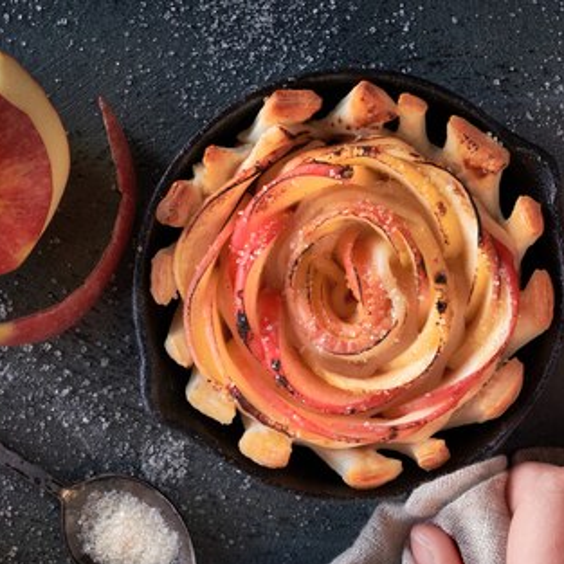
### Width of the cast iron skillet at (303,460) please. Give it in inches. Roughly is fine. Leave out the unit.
5

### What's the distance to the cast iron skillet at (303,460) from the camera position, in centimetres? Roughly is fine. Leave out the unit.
54

